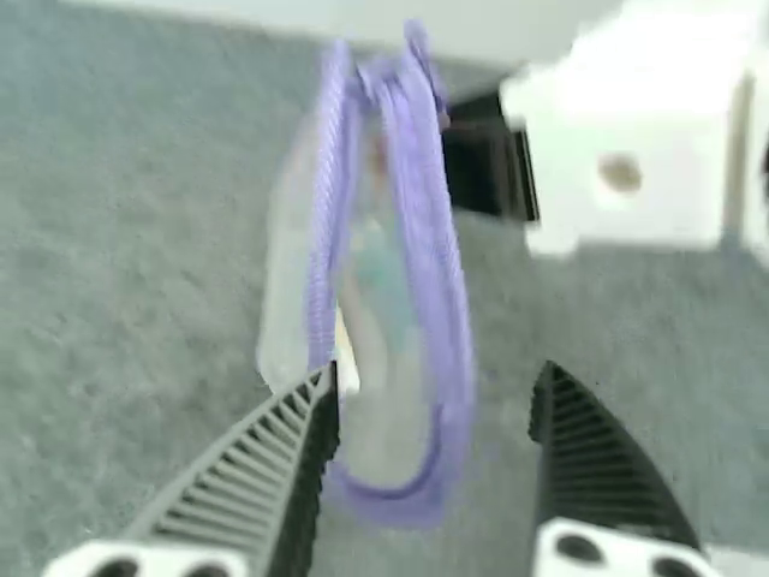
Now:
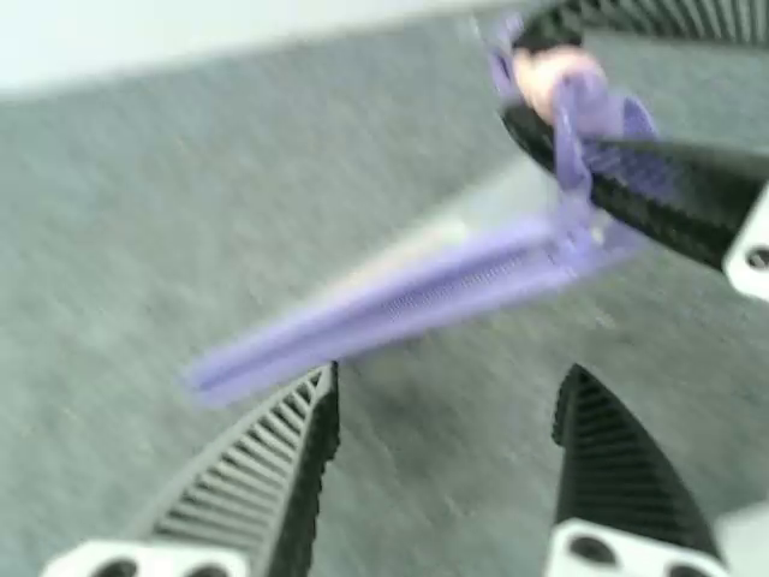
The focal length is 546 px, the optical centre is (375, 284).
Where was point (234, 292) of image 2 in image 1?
[122, 265]
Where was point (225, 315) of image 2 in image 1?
[104, 287]
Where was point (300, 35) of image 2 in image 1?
[263, 22]
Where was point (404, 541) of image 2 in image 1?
hidden
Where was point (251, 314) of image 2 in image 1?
[135, 293]
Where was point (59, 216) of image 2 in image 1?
out of view
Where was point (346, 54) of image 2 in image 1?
[304, 58]
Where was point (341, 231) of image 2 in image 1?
[255, 232]
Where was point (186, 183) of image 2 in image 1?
[98, 132]
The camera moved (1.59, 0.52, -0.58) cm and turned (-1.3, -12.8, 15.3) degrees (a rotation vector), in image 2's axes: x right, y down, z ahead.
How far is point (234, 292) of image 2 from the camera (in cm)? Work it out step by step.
Same point in image 1: (122, 265)
Lens distortion: small
With the camera's turn undone = (122, 265) rotated by (1.3, 12.8, -15.3) degrees = (259, 302)
Disparity in x = 259 − 234 = 25 px
Pixels from centre = 259 − 375 = -116 px
Depth = (focal length × move right − pixels from centre × move ahead) / disparity = (546 × 1.59 − (-116) × (-0.58)) / 25 = (868.14 − 67.28) / 25 = 800.86 / 25 = 32.0 cm
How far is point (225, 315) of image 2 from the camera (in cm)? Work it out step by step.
Same point in image 1: (104, 287)
Lens distortion: small
With the camera's turn undone = (104, 287) rotated by (1.3, 12.8, -15.3) degrees = (250, 325)
Disparity in x = 250 − 225 = 25 px
Pixels from centre = 250 − 375 = -125 px
Depth = (focal length × move right − pixels from centre × move ahead) / disparity = (546 × 1.59 − (-125) × (-0.58)) / 25 = (868.14 − 72.5) / 25 = 795.64 / 25 = 31.8 cm
